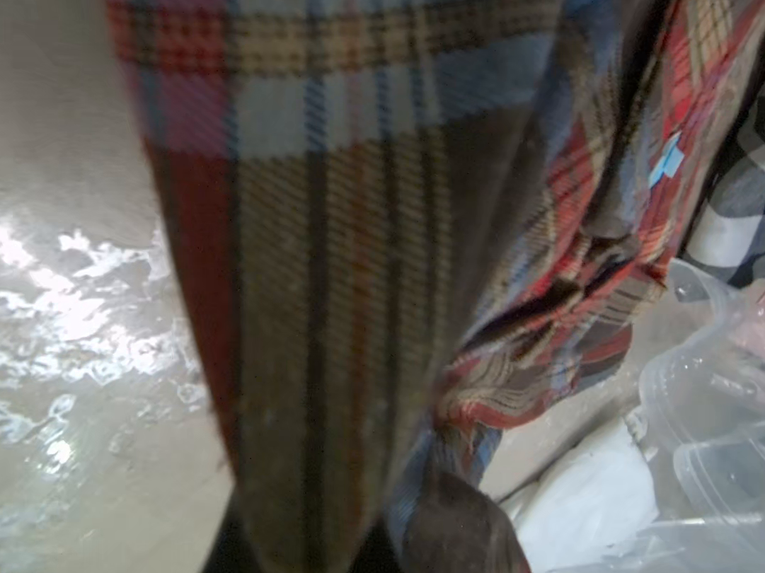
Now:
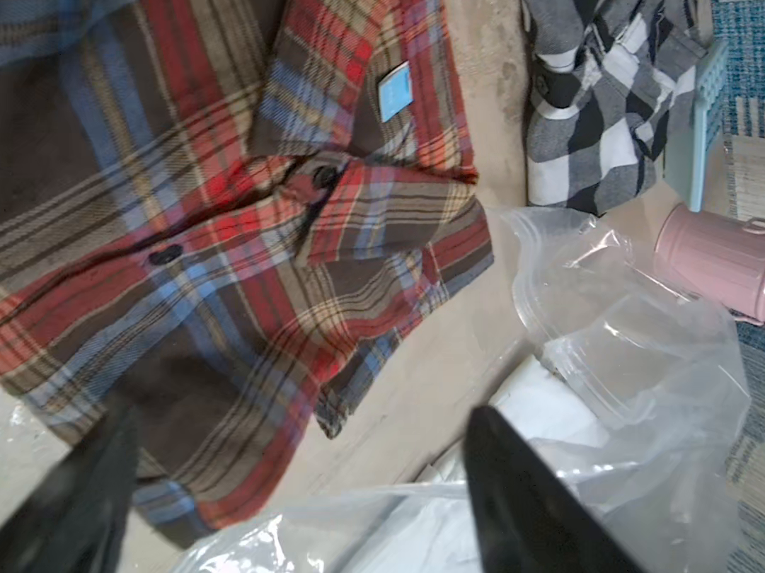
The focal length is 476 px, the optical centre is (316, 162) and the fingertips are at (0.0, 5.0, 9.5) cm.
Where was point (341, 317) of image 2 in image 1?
[476, 401]
